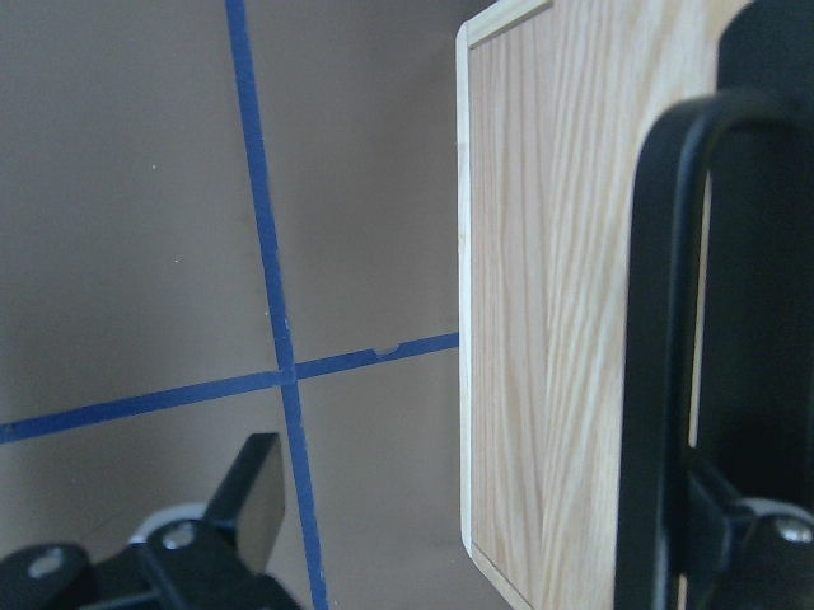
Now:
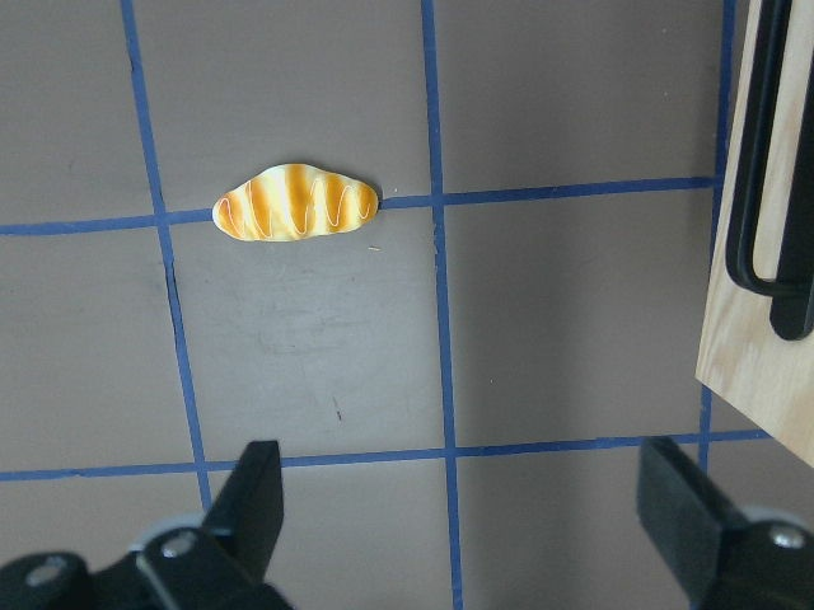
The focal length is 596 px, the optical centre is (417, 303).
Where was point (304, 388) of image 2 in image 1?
out of view
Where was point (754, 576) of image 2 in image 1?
on the gripper
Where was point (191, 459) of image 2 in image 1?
out of view
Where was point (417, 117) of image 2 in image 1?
out of view
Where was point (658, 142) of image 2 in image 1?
[179, 333]
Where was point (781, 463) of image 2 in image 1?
out of view
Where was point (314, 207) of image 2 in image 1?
out of view
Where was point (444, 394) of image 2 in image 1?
out of view
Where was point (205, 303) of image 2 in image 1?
out of view
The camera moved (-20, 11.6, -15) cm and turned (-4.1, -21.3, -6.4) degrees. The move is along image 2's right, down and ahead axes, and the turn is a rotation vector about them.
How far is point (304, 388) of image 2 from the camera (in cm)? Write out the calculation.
Match in image 1: out of view, so can't triangulate
Depth ~ 54.5 cm
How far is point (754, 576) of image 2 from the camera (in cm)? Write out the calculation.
Match in image 1: it moves with the camera, so can't triangulate
Depth ~ 8.7 cm
